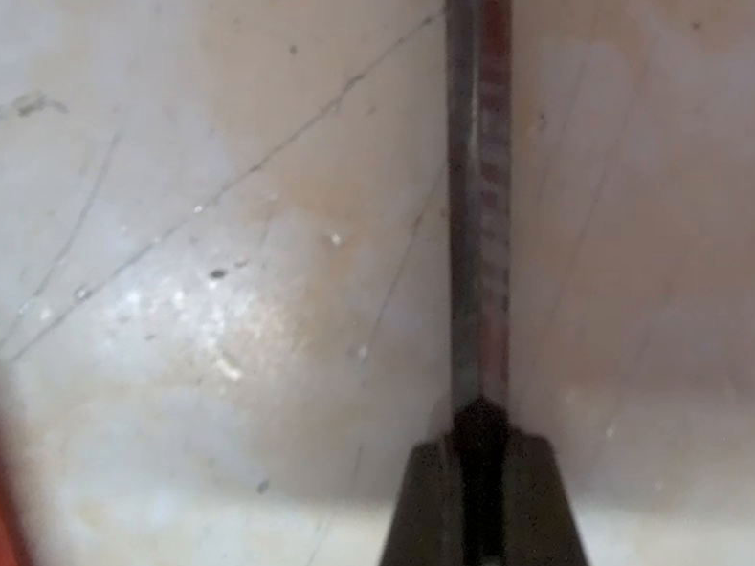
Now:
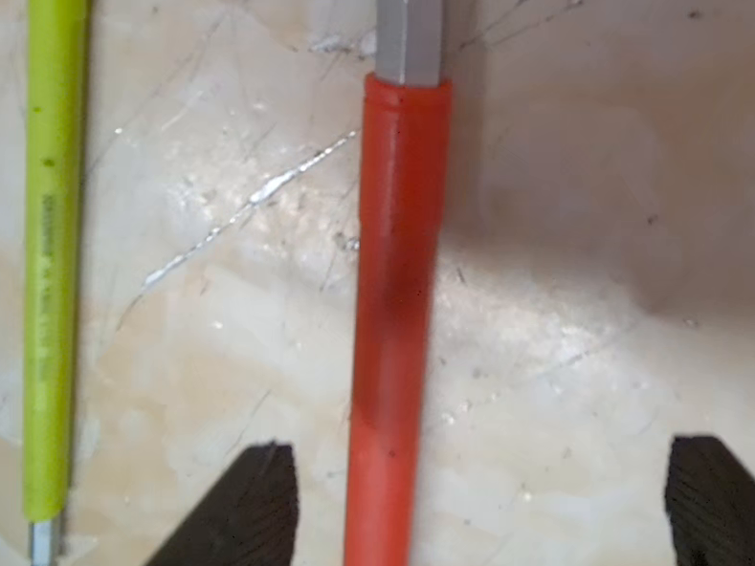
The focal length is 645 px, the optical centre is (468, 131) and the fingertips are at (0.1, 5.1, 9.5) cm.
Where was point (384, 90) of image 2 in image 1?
out of view
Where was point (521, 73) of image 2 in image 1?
[55, 379]
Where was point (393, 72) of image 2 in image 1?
out of view
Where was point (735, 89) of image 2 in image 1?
[292, 335]
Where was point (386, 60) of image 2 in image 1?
out of view
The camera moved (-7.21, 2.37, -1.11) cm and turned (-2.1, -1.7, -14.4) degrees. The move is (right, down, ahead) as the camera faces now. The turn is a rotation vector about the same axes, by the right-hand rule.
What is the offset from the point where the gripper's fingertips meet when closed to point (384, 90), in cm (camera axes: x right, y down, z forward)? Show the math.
In image 1: out of view, so can't triangulate
Estimated depth: about 10.0 cm
Right of the camera = (x - centre x) * depth / focal length = (384 - 468) * 10.0 / 645 = -1.3 cm
Down from the camera = (y - centre y) * depth / focal length = (90 - 131) * 10.0 / 645 = -0.6 cm
Offset = (right, down, depth) - fingertips = (-1.3, -0.6, 10.0) - (0.1, 5.1, 9.5) = (-1.4, -5.7, 0.5) cm
If I closed now, would that point be between the fingertips? no
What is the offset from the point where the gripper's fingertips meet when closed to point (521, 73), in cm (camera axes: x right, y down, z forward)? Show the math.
In image 1: (55, 379)
Lens distortion: small
Corrected for the turn = (55, 379) rotated by (2.1, 1.7, 14.4) degrees = (41, 244)
Parallax in x = 41 - 521 = -480 px
Pixels from centre = 41 - 468 = -427 px
Depth = (focal length * move right - pixels from centre * move ahead) / parallax = (645 * (-7.21) - (-427) * (-1.11)) / (-480) = (-4650.45 - 473.97) / (-480) = -5124.42 / (-480) = 10.7 cm
Right of the camera = (x - centre x) * depth / focal length = (521 - 468) * 10.7 / 645 = 0.9 cm
Down from the camera = (y - centre y) * depth / focal length = (73 - 131) * 10.7 / 645 = -1.0 cm
Offset = (right, down, depth) - fingertips = (0.9, -1.0, 10.7) - (0.1, 5.1, 9.5) = (0.8, -6.1, 1.2) cm
If I closed now, would that point be between the fingertips? no
